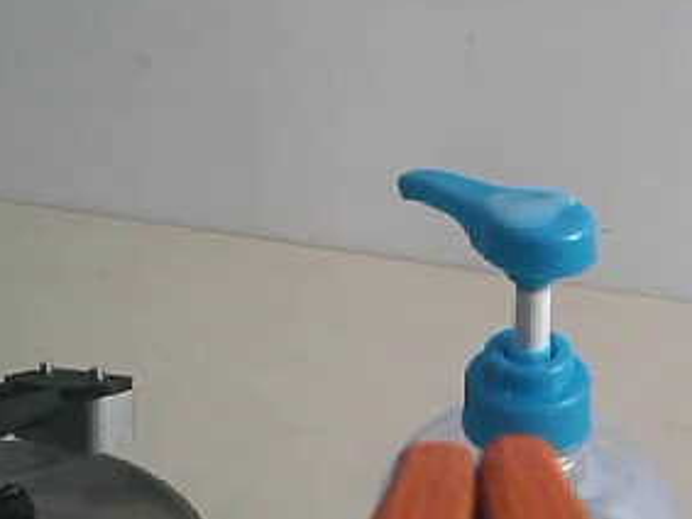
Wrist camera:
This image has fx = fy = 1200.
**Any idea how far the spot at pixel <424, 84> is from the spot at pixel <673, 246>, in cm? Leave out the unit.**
18.9

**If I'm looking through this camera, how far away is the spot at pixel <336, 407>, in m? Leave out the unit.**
0.695

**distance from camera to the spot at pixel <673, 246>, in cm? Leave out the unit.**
75.1

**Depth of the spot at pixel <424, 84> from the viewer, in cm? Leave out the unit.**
76.3

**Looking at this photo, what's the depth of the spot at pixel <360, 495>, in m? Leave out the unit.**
0.626

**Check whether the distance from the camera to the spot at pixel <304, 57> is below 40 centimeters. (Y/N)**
N

